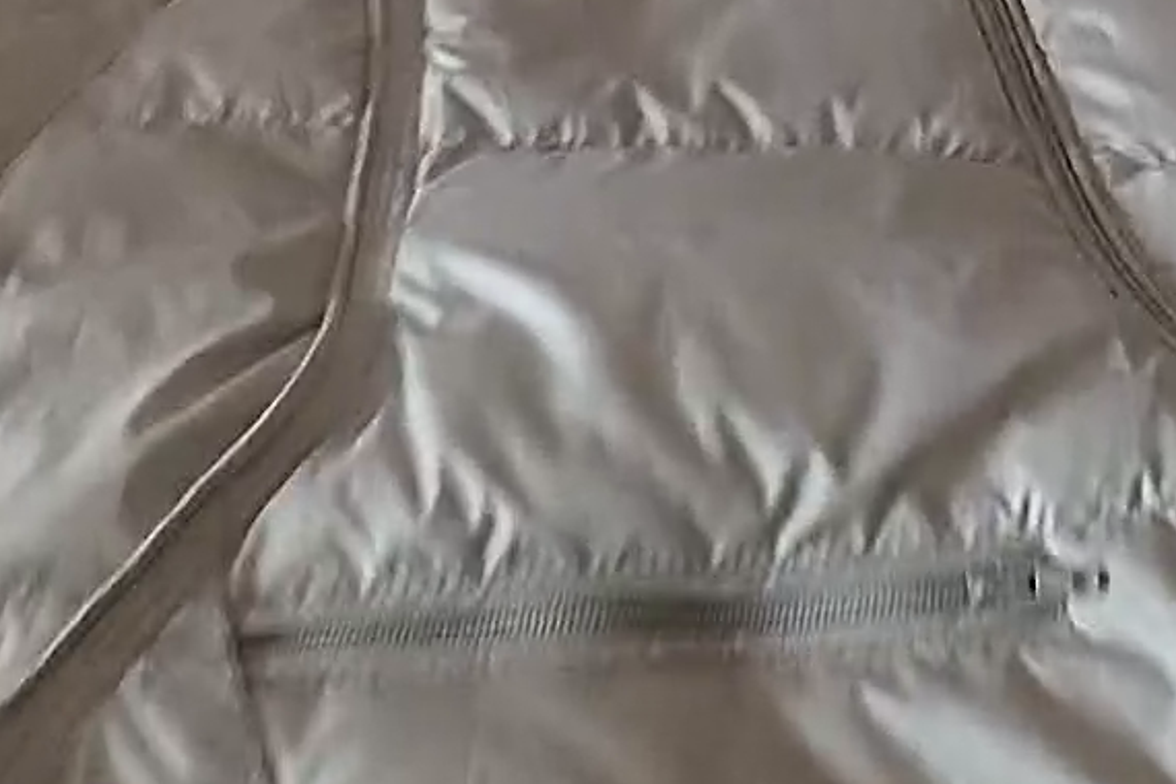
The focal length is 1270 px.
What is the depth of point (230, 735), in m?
0.16
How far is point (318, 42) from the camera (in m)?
0.25
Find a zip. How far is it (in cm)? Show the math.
Pixel: (1018, 586)
Opposite edges: (240, 646), (1102, 583)
Size in pixels = √((1102 - 240)² + (646 - 583)²) = 864 px
Physical size ≈ 12.6 cm
Distance from the camera = focal length · physical size / size in pixels = 1270 · 12.6 / 864 = 18.5 cm
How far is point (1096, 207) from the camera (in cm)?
25.9
